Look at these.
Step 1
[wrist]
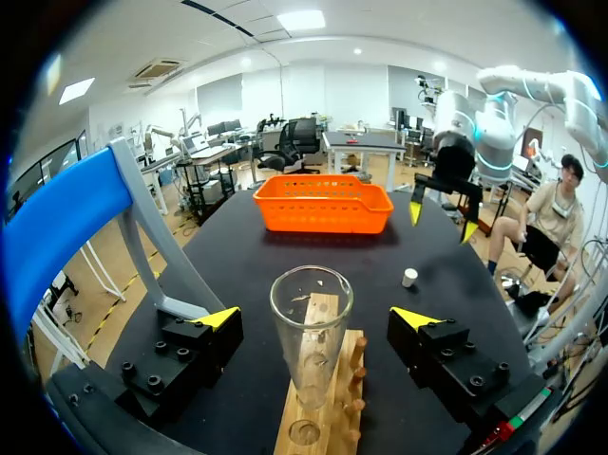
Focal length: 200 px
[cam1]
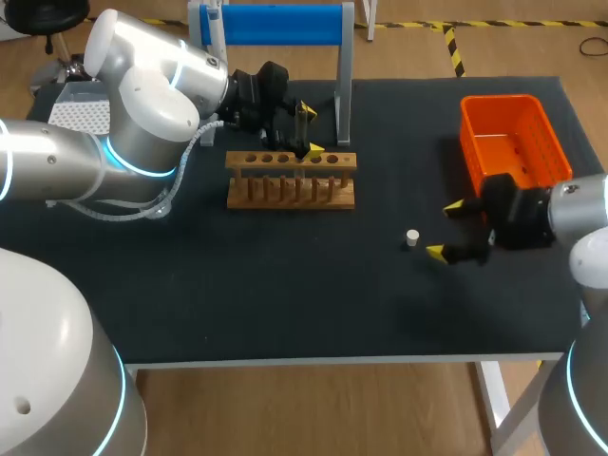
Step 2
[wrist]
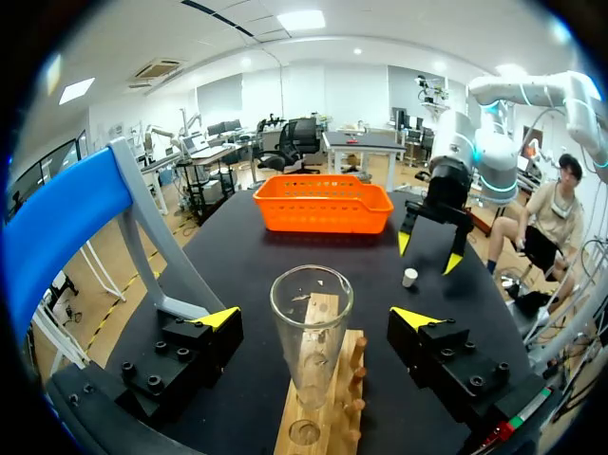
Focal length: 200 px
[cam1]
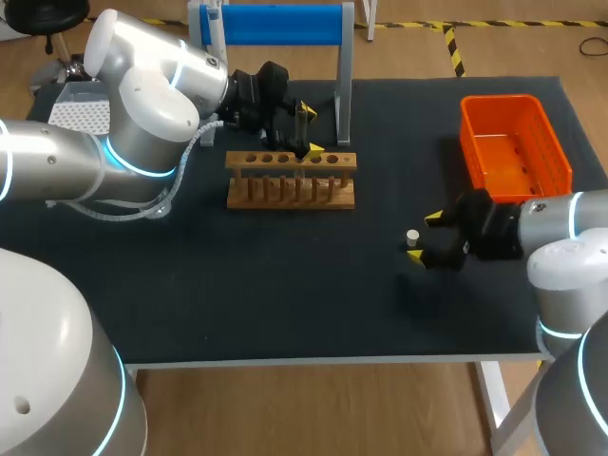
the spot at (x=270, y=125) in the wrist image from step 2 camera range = 388 centimeters
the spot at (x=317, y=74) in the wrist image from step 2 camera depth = 370 centimeters
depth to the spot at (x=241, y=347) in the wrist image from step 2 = 23 centimeters
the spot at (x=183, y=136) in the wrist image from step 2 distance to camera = 234 centimeters
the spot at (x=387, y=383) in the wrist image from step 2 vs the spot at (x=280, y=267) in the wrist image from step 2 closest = the spot at (x=387, y=383) in the wrist image from step 2
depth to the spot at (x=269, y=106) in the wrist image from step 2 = 433 centimeters
